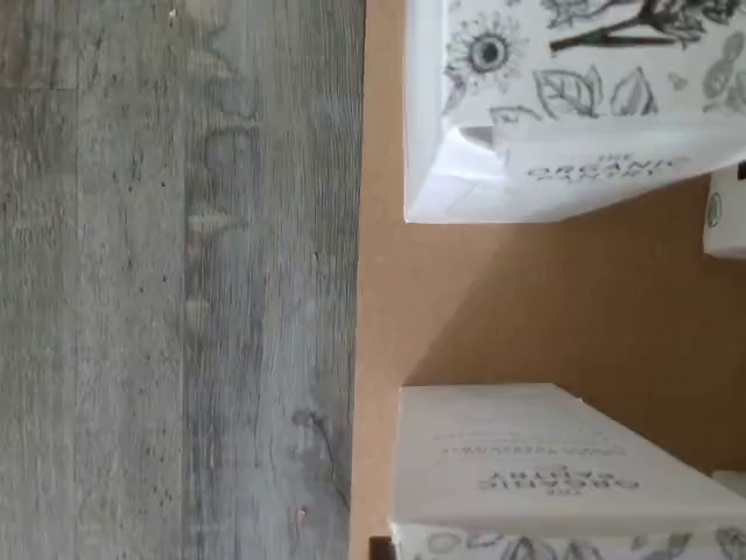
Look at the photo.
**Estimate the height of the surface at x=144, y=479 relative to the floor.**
~0 millimetres

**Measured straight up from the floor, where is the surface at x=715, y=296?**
~78 millimetres

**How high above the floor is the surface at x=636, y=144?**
~252 millimetres

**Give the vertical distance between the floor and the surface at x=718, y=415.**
~78 millimetres

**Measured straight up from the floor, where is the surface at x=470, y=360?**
~72 millimetres

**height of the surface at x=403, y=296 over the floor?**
~70 millimetres

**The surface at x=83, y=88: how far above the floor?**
~0 millimetres

